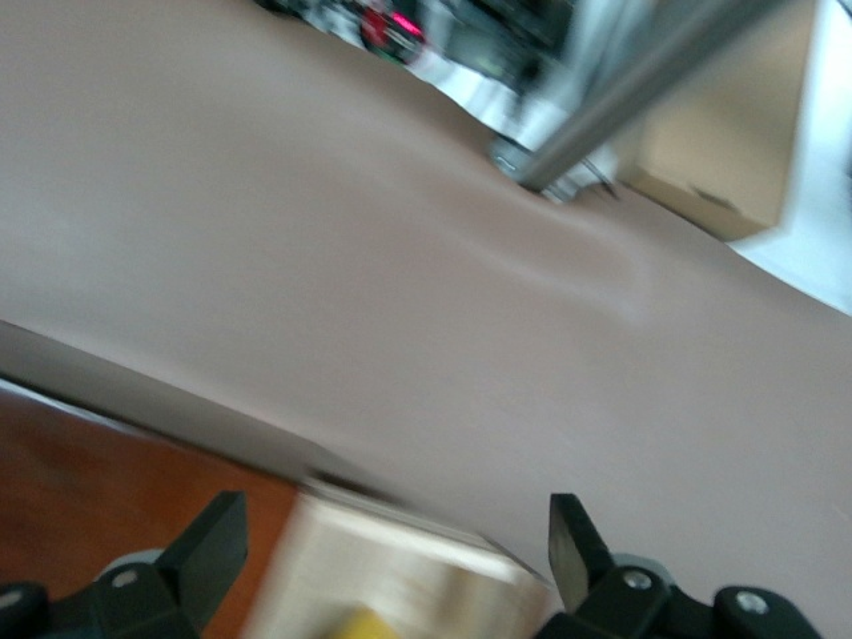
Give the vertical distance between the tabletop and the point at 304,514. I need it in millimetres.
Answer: 210
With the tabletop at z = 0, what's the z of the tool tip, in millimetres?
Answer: 292
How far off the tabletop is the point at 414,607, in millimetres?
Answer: 115
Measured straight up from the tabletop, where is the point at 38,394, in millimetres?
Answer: 209
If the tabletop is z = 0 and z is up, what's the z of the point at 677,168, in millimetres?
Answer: 48
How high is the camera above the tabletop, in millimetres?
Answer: 460
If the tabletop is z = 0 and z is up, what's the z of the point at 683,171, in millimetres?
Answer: 47
